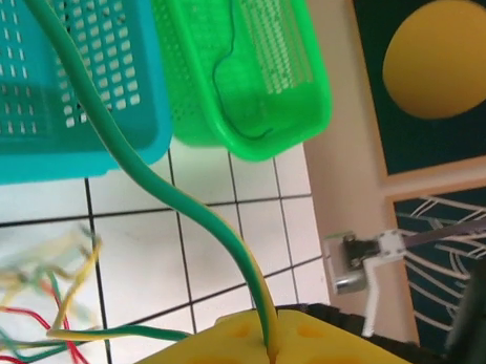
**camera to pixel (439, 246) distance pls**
The scene depth at pixel (439, 246) is 61.0 cm.

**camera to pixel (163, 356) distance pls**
From where the picture was taken, pixel (163, 356) is about 7.3 cm away.

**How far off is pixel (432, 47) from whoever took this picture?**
Along the camera's viewing axis, pixel (432, 47) is 61.3 cm out.

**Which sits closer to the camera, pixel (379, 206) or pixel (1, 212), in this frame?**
Between pixel (379, 206) and pixel (1, 212), the one more in the foreground is pixel (1, 212).

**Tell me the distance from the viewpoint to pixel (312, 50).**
The estimated depth of pixel (312, 50) from the camera is 56.1 cm.

